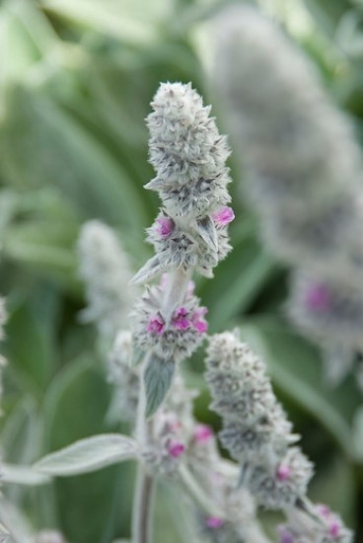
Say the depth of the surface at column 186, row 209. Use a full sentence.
The picture puts the surface at column 186, row 209 at a depth of 46.7 cm.
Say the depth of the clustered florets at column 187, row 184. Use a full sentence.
The picture puts the clustered florets at column 187, row 184 at a depth of 46.6 cm.
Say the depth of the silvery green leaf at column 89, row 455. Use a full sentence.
The picture puts the silvery green leaf at column 89, row 455 at a depth of 55.9 cm.
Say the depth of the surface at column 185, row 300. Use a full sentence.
The picture puts the surface at column 185, row 300 at a depth of 51.1 cm.
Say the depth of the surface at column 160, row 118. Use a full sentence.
The picture puts the surface at column 160, row 118 at a depth of 47.0 cm.
